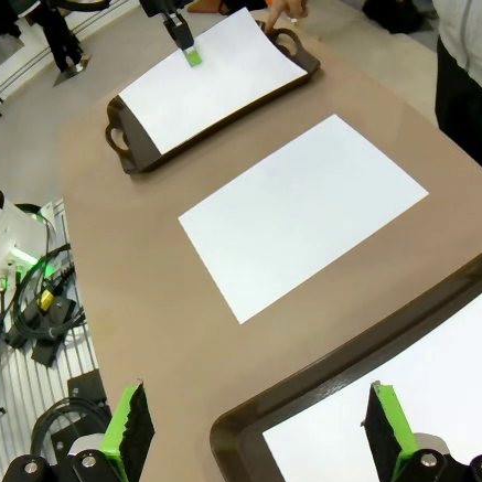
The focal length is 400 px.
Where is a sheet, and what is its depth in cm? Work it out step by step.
Location: (322, 193)
Edges: (209, 271), (381, 153)
Span in the image = √((381 - 209)² + (271 - 153)²) = 209 px
Actual span ≈ 29.3 cm
Distance = focal length · actual span / span in the image = 400 · 29.3 / 209 = 56.1 cm
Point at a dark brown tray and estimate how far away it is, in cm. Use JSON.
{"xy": [246, 462], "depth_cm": 40.0}
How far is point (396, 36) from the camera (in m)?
1.930
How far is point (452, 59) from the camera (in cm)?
54.6
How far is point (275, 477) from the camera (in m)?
0.385
